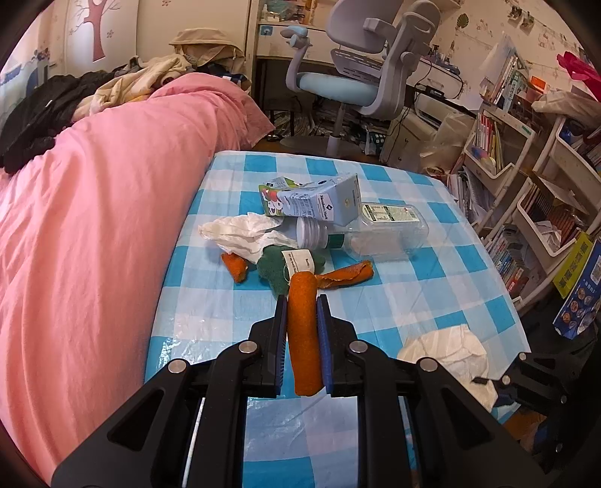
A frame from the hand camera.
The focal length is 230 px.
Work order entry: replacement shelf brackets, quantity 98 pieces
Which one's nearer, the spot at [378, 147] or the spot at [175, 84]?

the spot at [175, 84]

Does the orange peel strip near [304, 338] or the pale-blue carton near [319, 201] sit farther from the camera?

the pale-blue carton

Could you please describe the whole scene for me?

A dark gripper reaches over a surface with a blue and white checked cover, where an orange object, a clear bottle, a carton and some crumpled white material are lying. A bed with a pink cover is on the left, and shelves filled with books are on the right. A desk and an office chair stand in the background.

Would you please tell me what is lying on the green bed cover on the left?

The bed cover is pink, with clothes or fabric on it.

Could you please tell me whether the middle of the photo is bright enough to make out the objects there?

Yes, the middle of the photo is well lit and the objects there are easy to make out.

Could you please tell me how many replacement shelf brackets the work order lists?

The work order lists 98 pieces.

